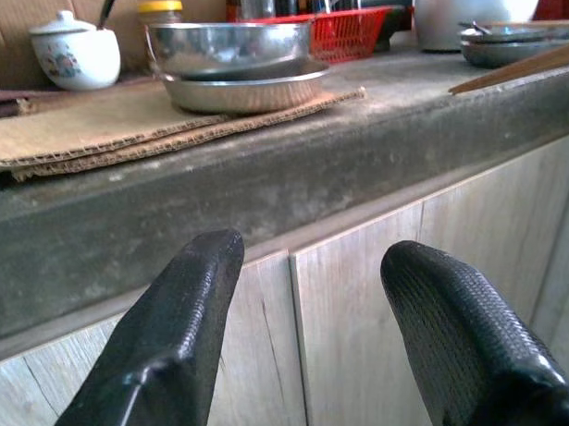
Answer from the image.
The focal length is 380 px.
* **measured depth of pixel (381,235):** 0.359 metres
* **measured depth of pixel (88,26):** 0.558 metres
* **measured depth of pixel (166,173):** 0.238 metres
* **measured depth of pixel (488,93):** 0.370 metres
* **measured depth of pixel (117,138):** 0.274 metres
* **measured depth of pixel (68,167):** 0.226 metres
